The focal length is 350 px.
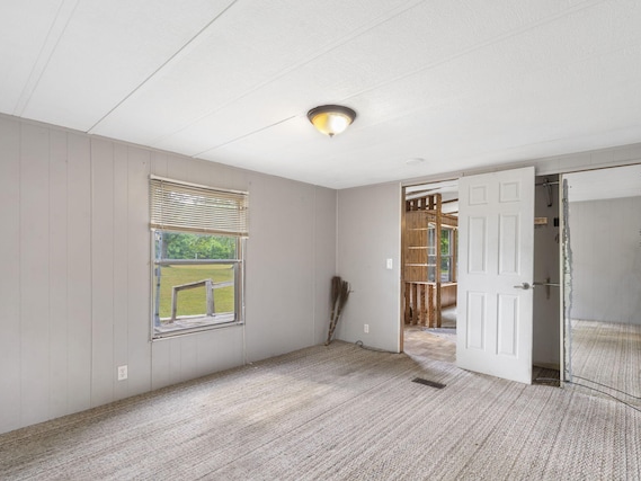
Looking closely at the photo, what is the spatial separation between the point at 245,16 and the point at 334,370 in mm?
3373

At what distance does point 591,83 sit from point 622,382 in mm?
2738

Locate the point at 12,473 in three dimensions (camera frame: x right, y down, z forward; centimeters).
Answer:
(-178, 135, 210)

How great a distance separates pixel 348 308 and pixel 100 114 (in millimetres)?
3647

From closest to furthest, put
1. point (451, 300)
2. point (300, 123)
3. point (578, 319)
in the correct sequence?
point (300, 123) < point (578, 319) < point (451, 300)

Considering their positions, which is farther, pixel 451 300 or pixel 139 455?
pixel 451 300

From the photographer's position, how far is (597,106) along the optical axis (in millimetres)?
2165

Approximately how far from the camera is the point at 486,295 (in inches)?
143

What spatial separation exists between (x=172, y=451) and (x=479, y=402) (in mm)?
2423

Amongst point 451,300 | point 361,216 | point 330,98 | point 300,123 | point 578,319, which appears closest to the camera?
point 330,98

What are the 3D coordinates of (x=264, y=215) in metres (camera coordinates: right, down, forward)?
(-0.67, -0.30, 4.23)

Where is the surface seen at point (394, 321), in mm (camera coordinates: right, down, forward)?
(978, 1062, 4499)

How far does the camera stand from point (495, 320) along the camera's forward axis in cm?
357

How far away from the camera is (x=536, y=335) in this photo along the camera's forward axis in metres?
3.92

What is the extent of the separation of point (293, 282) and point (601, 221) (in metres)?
3.39

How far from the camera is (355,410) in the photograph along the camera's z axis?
2831 mm

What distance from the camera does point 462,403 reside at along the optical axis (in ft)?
9.64

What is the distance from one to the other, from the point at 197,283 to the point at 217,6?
280cm

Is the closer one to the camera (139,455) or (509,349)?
(139,455)

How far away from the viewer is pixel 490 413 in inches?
108

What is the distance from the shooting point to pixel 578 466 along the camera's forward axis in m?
2.04

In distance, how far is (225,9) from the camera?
1.41 meters
